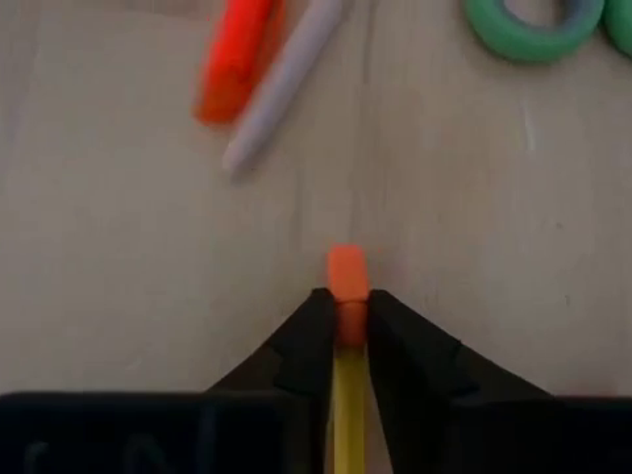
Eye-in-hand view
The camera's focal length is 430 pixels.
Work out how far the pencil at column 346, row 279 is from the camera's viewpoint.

4.1 inches

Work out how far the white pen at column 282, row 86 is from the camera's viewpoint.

4.9 inches

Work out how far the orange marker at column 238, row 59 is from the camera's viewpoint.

4.5 inches

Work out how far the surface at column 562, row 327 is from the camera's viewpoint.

4.7 inches

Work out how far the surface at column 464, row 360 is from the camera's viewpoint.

2.7 inches

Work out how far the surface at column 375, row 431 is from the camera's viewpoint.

4.2 inches

